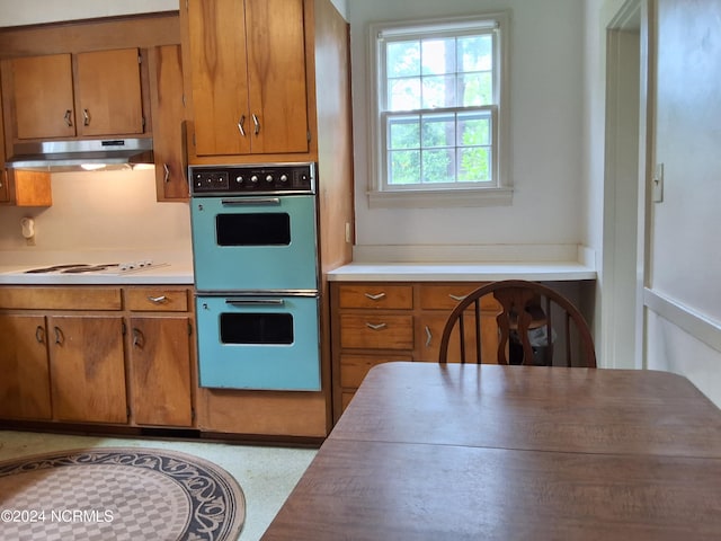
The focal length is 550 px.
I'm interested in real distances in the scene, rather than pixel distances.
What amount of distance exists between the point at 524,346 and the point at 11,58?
3.23 meters

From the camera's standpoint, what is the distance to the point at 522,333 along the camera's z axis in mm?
1659

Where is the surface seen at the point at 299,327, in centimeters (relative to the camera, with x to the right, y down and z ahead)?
(-30, 28, 265)

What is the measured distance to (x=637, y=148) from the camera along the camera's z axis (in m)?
2.36

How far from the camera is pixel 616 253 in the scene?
2.41 meters

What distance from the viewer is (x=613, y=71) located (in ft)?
7.72

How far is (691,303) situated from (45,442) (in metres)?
3.09

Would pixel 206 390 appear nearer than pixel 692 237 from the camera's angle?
No

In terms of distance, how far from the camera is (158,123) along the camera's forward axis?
2975mm

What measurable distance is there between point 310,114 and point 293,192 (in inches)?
14.8

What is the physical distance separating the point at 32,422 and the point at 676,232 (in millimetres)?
3294

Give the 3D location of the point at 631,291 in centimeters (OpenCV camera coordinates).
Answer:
(121, 9, 244)

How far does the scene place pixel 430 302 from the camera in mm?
2639

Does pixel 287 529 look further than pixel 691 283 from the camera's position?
No

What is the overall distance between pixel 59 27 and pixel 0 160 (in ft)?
2.73

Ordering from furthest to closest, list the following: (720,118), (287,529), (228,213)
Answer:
(228,213) → (720,118) → (287,529)

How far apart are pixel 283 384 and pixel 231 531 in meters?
0.78

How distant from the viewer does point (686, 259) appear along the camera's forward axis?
1.49m

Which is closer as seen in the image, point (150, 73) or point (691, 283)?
point (691, 283)

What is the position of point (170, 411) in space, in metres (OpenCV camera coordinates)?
(-0.99, 0.74, 2.86)

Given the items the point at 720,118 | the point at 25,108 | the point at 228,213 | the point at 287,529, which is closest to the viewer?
the point at 287,529

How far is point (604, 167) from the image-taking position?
2.43 metres

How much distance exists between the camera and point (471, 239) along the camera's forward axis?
320 cm
